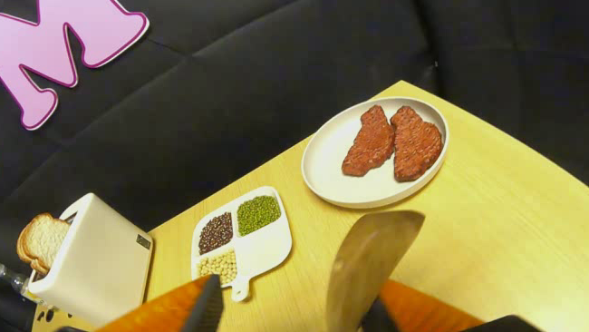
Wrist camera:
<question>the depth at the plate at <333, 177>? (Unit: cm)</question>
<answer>39.6 cm</answer>
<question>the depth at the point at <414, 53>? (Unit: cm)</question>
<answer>68.3 cm</answer>
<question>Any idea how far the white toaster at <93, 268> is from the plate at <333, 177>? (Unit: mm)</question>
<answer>382 mm</answer>
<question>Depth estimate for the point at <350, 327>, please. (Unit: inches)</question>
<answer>4.2 in</answer>
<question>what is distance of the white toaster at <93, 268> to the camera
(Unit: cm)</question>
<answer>32.2 cm</answer>
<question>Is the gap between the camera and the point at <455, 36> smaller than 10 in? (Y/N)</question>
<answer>N</answer>
